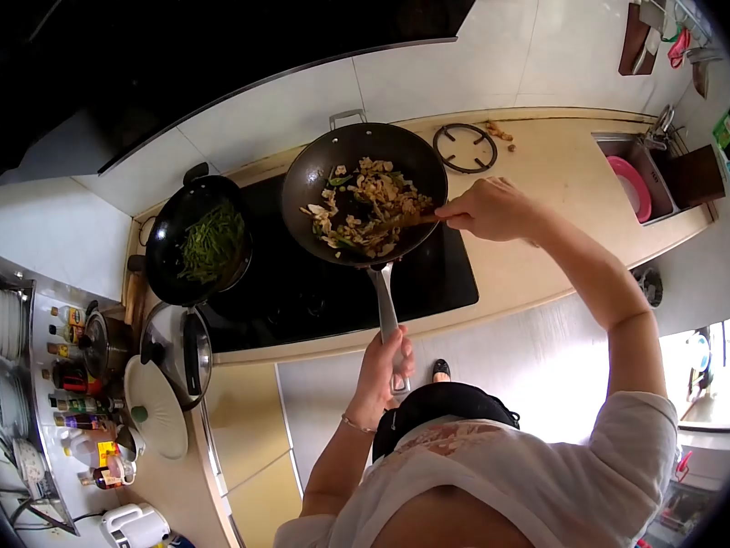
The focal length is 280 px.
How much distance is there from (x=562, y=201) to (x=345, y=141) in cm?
56.5

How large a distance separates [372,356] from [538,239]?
26.4 cm

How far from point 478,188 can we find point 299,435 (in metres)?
1.361

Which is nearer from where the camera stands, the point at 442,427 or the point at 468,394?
the point at 442,427

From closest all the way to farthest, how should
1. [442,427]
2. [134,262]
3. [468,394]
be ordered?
1. [442,427]
2. [468,394]
3. [134,262]

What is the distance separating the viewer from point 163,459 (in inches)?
20.71

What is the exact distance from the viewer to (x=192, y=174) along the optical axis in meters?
0.598

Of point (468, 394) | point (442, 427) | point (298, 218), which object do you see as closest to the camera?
point (442, 427)

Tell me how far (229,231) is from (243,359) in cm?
29.8

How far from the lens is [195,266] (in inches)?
23.15

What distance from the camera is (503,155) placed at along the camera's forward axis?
63.4 cm

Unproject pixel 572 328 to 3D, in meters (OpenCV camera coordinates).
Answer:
(1.069, 0.286, 1.132)

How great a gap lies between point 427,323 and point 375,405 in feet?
0.853

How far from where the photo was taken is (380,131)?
0.560m

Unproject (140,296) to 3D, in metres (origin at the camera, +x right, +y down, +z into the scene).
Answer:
(-0.675, 0.074, 0.650)

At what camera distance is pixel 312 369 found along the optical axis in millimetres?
1237

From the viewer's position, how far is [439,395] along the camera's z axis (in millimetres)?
471

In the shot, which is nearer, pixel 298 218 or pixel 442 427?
pixel 442 427

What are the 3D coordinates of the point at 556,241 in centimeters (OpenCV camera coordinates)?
(19.6, -3.1, 23.7)

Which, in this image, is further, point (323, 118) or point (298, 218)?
point (323, 118)

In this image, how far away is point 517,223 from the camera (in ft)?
0.843

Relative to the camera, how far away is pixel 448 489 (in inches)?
8.36

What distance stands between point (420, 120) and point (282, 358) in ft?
2.227
